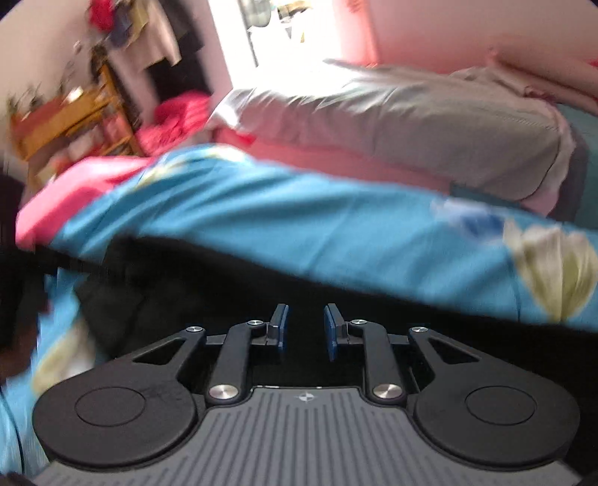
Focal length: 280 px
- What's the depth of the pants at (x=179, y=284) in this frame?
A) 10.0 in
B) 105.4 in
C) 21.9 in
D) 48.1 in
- A
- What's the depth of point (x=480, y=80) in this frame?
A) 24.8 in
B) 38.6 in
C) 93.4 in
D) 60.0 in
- A
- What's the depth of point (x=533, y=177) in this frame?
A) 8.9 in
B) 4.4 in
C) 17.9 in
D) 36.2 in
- C
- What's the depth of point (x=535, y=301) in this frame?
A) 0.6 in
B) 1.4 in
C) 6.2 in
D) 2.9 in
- C
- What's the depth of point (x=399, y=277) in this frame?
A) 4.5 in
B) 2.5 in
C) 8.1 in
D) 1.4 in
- C
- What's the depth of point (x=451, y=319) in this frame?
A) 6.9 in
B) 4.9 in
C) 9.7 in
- A
